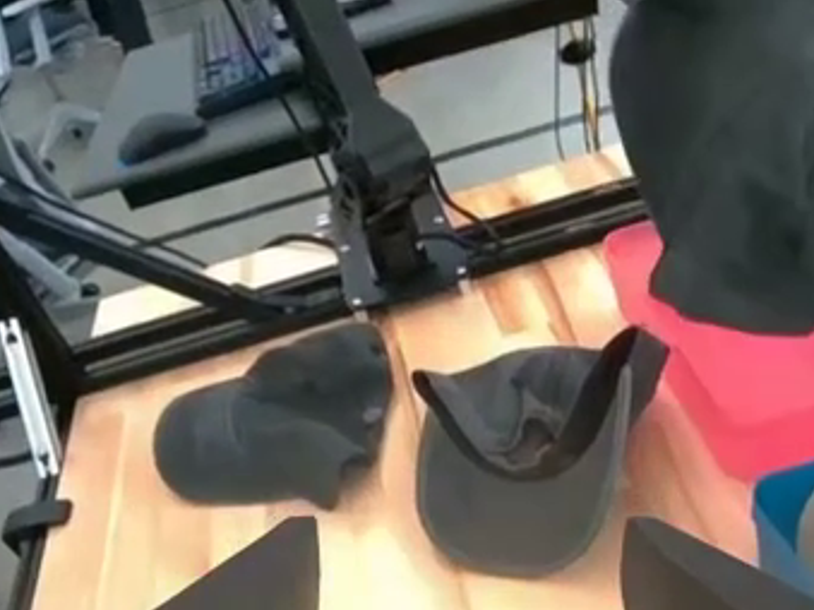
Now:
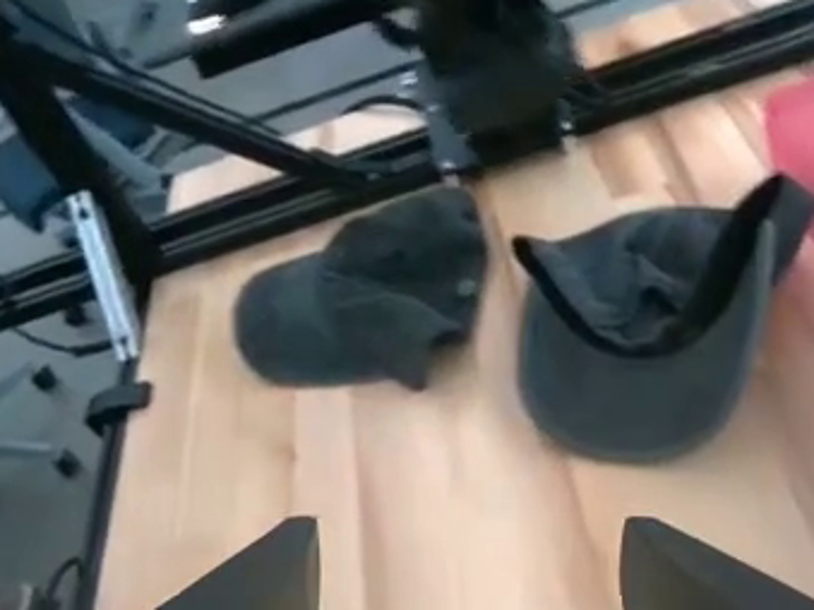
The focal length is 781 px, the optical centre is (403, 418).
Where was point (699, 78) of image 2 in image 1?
[576, 233]
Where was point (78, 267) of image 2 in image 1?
[1, 386]
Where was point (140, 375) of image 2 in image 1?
[60, 493]
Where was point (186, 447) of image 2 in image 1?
[103, 564]
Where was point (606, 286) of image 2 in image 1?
[494, 416]
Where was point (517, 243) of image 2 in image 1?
[416, 375]
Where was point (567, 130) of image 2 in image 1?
[463, 274]
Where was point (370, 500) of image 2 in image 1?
out of view
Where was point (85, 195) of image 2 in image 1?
[14, 321]
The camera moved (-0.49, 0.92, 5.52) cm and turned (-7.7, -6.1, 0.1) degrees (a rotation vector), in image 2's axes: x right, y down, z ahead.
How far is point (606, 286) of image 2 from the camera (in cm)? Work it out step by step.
In image 1: (494, 416)
Lens distortion: small
Without the rotation = (494, 416) rotated by (7.7, 6.1, -0.1) degrees = (581, 309)
Shift in x = 581 - 606 = -25 px
Pixels from centre = 581 - 403 = 178 px
Depth = (focal length · move right - pixels from centre · move ahead) / shift = (781 · (-0.49) - 178 · 5.52) / (-25) = (-382.69 - 982.56) / (-25) = -1365.25 / (-25) = 54.6 cm
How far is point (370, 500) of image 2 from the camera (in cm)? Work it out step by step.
In image 1: out of view, so can't triangulate
Depth by eye ≈ 51.7 cm
